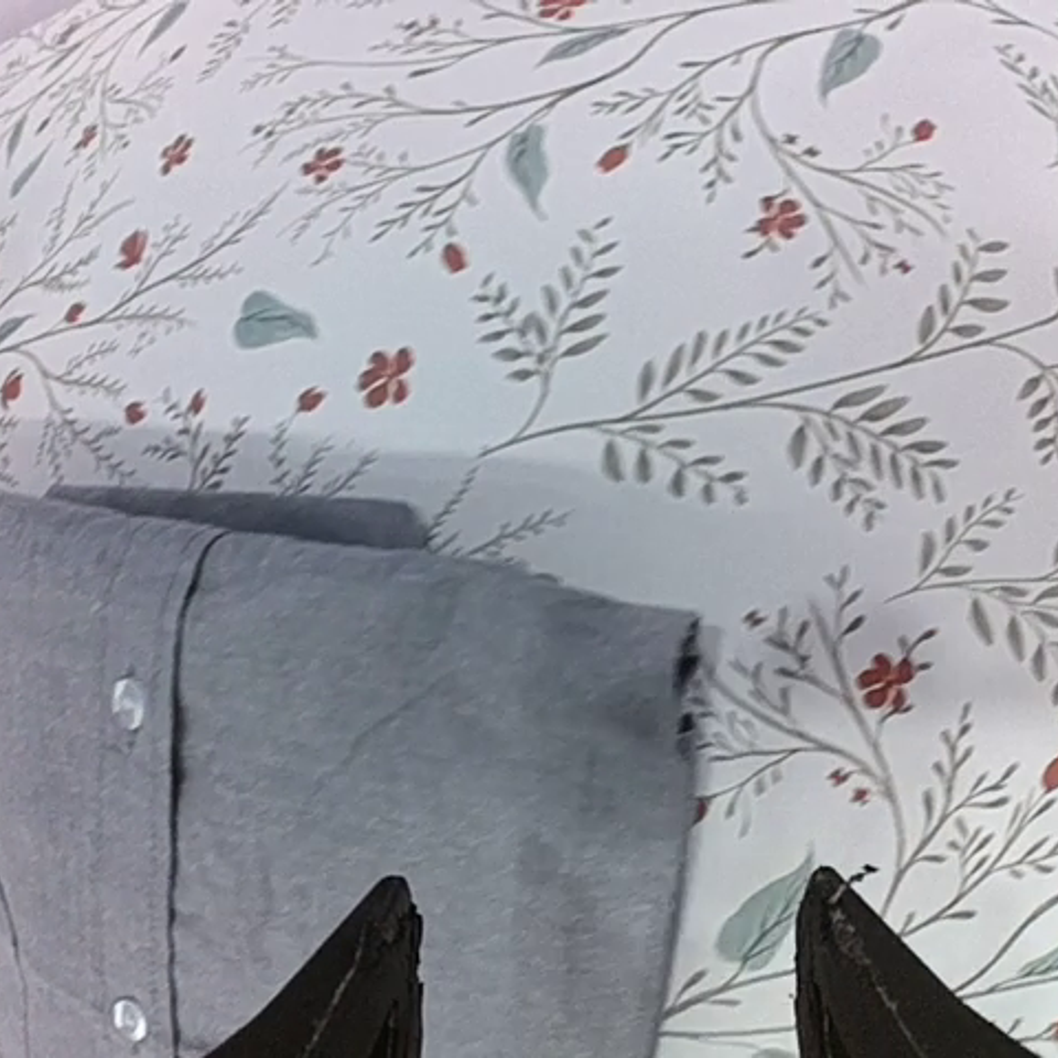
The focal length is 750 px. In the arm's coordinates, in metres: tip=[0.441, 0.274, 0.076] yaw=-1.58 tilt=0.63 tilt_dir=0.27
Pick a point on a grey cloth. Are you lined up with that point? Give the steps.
Grey cloth: pixel (364, 715)
Going straight down, the gripper lands at: (654, 830)
Offset right in the picture ≈ -0.057 m
Offset up in the picture ≈ 0.022 m
Picture right, in the arm's axes = (cos(yaw), sin(yaw)) = (cos(-1.58), sin(-1.58)) = (-0.009, -1.000)
Picture up, in the arm's axes = (-sin(yaw), cos(yaw)) = (1.000, -0.009)
Move = offset right × picture right + offset up × picture up = -0.057 × (-0.009, -1.000) + 0.022 × (1.000, -0.009) = (0.023, 0.057) m
New position = tip + move = (0.441, 0.274) + (0.023, 0.057) = (0.464, 0.331) m
Length of the move = √(0.023² + 0.057²) = 0.061 m
Lined up (within 0.02 m)? 0.061 ≥ 0.02, so no
